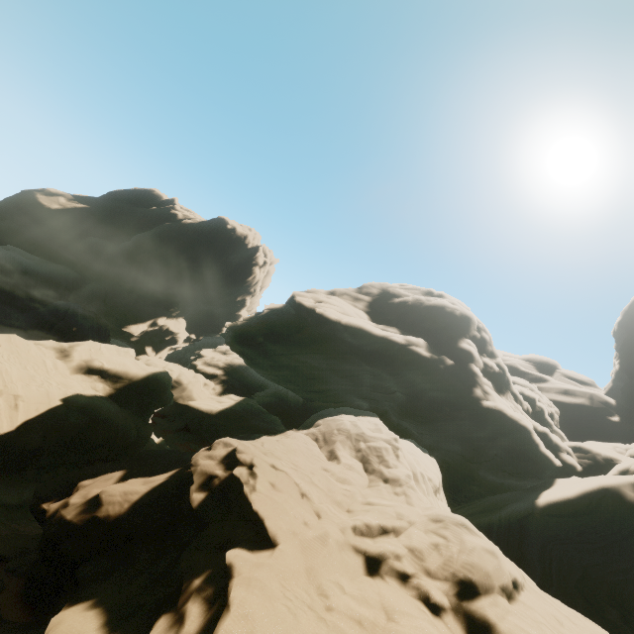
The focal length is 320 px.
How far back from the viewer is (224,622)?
5980mm

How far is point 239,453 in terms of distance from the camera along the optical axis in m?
11.5

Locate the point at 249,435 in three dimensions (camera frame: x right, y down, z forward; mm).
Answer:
(-3310, 5774, 15461)

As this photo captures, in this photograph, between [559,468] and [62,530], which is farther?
[559,468]

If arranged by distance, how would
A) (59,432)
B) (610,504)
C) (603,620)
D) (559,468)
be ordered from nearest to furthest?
(59,432) → (603,620) → (610,504) → (559,468)

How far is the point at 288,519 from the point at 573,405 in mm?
60213

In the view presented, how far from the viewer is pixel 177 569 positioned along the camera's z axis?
782 centimetres

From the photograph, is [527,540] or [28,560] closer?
[28,560]

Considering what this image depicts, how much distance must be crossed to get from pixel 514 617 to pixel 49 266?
2220 inches

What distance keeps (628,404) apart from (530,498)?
3965cm

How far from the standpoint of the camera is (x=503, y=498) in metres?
28.3

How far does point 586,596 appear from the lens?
19672mm

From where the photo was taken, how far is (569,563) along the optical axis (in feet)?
68.7

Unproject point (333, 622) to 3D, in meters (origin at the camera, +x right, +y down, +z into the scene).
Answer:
(0.34, 6.42, 6.66)

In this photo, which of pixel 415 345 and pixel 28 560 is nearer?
pixel 28 560

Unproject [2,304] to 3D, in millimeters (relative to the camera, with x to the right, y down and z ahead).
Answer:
(-35533, -1399, 35812)

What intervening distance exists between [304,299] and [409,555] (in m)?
18.0

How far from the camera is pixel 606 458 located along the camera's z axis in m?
32.7

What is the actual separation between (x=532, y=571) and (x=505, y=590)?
20.1 m

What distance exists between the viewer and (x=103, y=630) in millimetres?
6762

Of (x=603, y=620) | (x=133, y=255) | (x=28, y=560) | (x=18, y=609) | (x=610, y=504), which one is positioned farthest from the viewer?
(x=133, y=255)

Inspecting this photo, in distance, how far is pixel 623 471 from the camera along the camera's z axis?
25938 mm

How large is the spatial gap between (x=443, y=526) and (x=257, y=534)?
5.86 meters
